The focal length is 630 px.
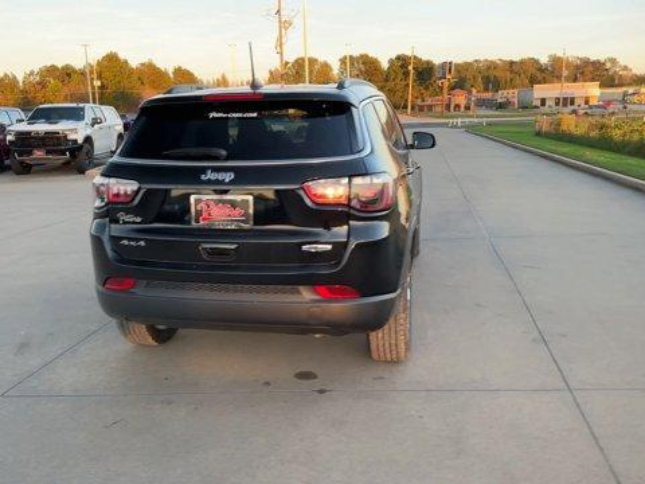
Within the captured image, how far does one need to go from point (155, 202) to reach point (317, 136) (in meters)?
0.99

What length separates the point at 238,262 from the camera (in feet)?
11.2

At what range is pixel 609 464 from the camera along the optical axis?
9.93 ft

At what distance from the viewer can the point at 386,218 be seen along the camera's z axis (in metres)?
3.49

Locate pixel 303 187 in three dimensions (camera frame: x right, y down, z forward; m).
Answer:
(-0.10, -0.29, 3.33)

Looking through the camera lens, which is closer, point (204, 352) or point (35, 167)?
point (204, 352)

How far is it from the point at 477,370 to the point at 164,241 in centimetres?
212

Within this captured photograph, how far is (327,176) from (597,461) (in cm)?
190

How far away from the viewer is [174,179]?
3480 mm

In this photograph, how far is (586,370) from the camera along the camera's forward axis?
4.06 meters

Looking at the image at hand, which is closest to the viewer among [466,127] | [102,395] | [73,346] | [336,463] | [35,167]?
[336,463]

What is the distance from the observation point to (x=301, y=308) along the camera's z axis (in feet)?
11.0

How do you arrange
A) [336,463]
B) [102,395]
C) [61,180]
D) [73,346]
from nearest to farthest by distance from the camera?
[336,463] < [102,395] < [73,346] < [61,180]

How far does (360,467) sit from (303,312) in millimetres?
831

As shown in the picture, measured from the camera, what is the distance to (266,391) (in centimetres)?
382

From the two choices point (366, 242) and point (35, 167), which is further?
point (35, 167)

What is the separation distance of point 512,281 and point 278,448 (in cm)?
354

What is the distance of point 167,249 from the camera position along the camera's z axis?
11.5 ft

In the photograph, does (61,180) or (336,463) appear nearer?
(336,463)

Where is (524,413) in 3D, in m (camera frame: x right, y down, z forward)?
(1.10, 0.93, 3.51)

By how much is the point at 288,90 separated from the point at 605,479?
256 centimetres

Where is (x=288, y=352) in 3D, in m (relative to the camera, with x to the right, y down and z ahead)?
(-0.24, 0.78, 4.42)

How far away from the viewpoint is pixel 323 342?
15.1ft
